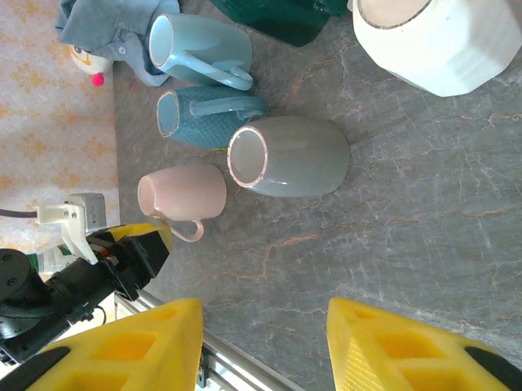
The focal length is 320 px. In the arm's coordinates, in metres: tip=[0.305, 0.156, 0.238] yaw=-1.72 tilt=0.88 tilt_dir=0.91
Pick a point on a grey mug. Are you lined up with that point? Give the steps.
Grey mug: pixel (294, 159)
Going straight down, the gripper lands at: (472, 225)
Gap right in the image ≈ -0.115 m
Gap up in the image ≈ 0.052 m
Image right, in the arm's axes = (cos(yaw), sin(yaw)) = (cos(-1.72), sin(-1.72)) = (-0.149, -0.989)
Image up, in the arm's axes = (-sin(yaw), cos(yaw)) = (0.989, -0.149)
Move = gap right * image right + gap up * image up = -0.115 * (-0.149, -0.989) + 0.052 * (0.989, -0.149) = (0.069, 0.106) m
Target = tip + move = (0.305, 0.156) + (0.069, 0.106) = (0.374, 0.262) m
Distance to move = sqrt(0.069^2 + 0.106^2) = 0.126 m
Lined up (within 0.02 m)? 0.126 >= 0.02, so no
